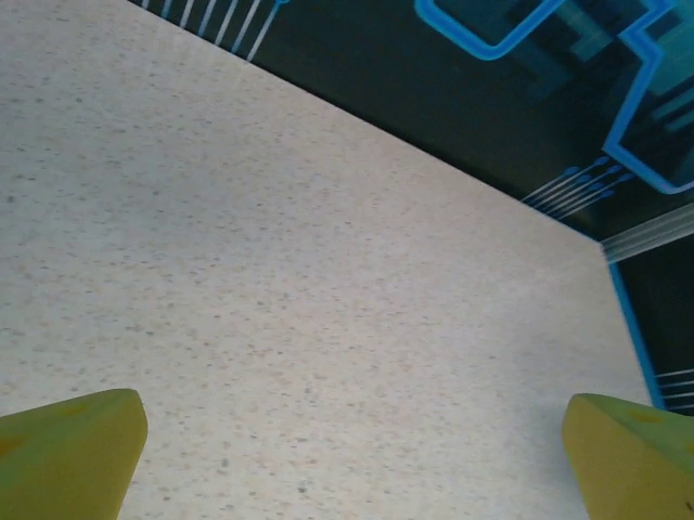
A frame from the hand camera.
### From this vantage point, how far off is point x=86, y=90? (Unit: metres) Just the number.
0.346

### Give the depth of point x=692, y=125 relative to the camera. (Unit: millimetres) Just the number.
575

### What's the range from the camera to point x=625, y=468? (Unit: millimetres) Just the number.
73

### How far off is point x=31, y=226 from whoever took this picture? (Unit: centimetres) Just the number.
28.4

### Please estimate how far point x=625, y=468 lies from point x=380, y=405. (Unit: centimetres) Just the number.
32.8

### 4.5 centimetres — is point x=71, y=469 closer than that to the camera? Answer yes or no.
No.

